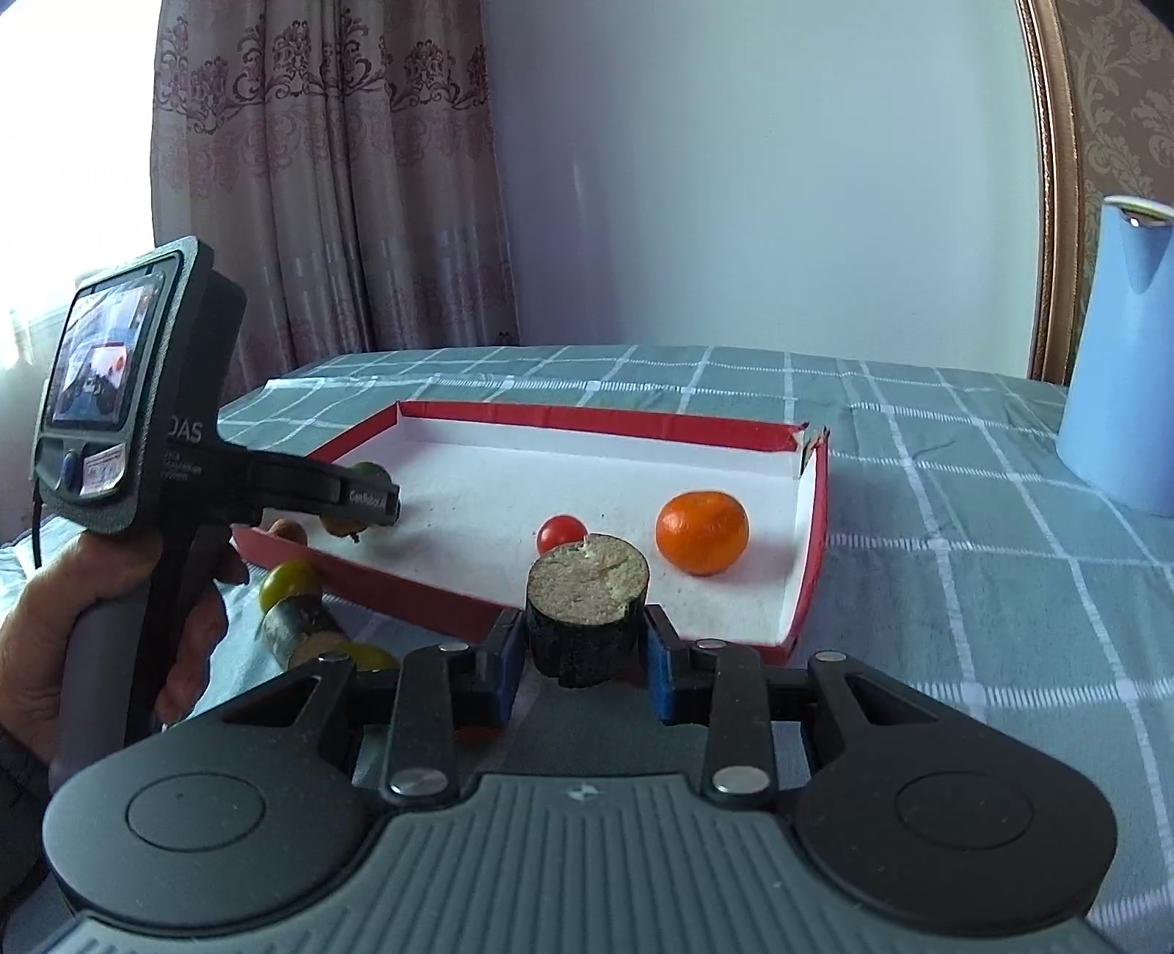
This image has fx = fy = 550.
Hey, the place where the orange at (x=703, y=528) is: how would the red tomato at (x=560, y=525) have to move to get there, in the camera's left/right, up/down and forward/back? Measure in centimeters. right by 6.6cm, then down by 0.0cm, then back by 2.4cm
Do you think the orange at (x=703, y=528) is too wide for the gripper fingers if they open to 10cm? no
